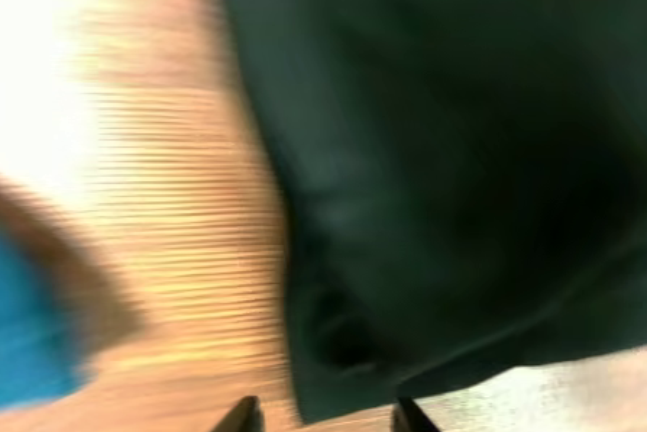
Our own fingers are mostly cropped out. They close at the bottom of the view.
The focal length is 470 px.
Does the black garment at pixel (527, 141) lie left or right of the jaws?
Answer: right
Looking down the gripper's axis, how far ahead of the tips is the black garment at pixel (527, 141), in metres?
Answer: 0.103m
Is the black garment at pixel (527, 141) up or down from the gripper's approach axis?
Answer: up
